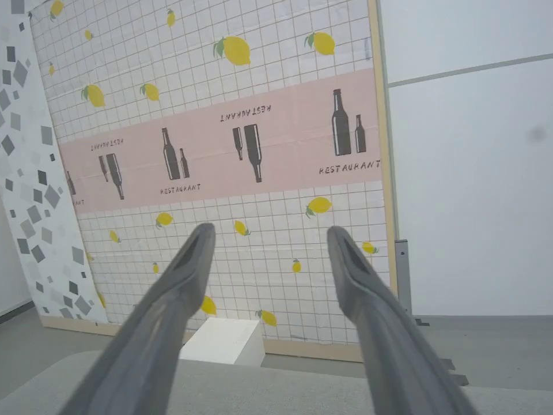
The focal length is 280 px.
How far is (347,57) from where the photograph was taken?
0.792m

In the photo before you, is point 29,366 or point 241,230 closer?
point 241,230

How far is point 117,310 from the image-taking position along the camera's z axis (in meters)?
1.275

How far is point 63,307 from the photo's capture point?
55.21 inches

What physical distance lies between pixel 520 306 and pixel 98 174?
1610 millimetres

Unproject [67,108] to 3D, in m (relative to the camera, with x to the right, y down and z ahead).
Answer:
(-0.841, -0.402, 1.087)

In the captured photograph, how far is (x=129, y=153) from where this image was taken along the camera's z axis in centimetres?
105.1

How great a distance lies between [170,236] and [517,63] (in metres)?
1.257

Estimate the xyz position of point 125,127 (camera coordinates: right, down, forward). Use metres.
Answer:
(-0.562, -0.301, 1.031)

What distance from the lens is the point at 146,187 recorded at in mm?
1065

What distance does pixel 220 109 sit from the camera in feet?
3.017

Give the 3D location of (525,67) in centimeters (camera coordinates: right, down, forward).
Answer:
(72.2, -40.7, 83.4)

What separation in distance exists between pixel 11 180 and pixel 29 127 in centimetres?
31.4

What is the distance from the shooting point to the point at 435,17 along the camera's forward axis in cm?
86.7

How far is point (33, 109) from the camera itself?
1140 mm

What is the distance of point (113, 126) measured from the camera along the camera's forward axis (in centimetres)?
104.4

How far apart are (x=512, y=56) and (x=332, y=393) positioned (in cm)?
102.3

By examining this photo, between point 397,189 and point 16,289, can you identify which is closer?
point 397,189

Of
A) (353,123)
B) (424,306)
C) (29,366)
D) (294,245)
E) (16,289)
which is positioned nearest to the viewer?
(353,123)

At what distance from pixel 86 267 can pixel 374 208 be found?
126.3 cm

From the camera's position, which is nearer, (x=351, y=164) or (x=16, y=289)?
(x=351, y=164)

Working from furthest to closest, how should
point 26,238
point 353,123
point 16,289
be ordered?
point 16,289
point 26,238
point 353,123

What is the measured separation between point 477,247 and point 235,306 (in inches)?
33.78
